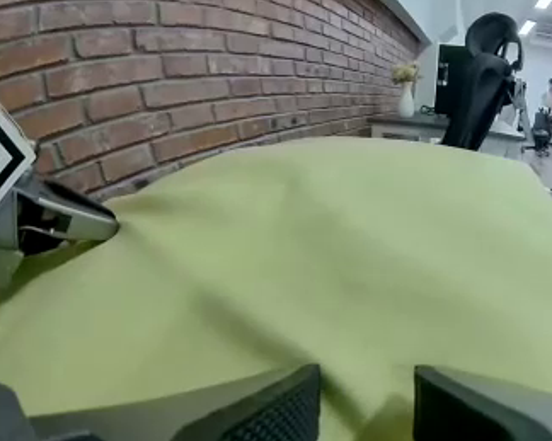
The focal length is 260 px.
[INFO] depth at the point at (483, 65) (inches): 17.6
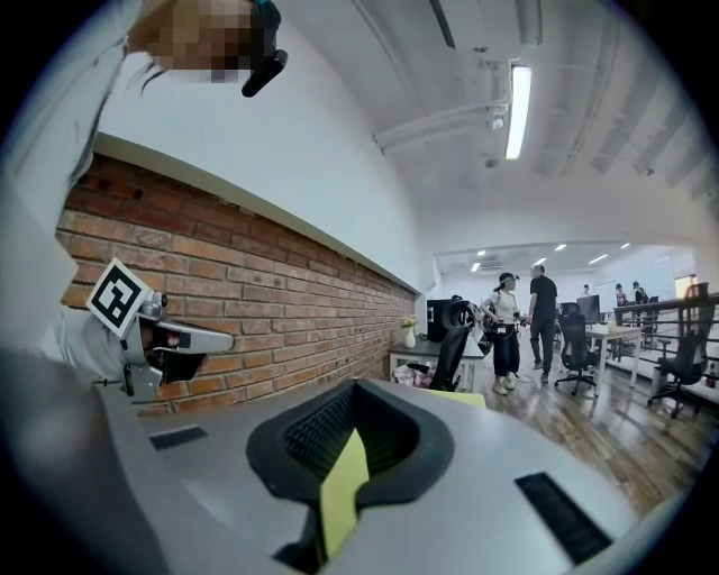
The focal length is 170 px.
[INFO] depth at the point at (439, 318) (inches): 68.9
